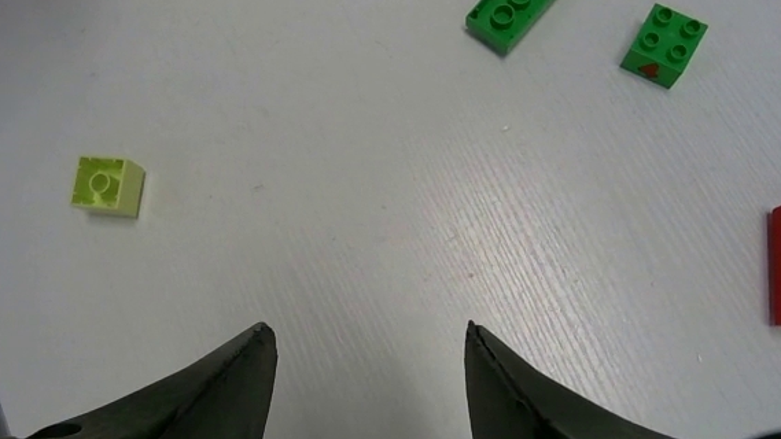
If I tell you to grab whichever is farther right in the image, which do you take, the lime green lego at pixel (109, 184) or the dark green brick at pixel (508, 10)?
the dark green brick
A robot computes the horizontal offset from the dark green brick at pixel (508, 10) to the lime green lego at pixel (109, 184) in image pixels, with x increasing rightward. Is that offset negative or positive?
negative
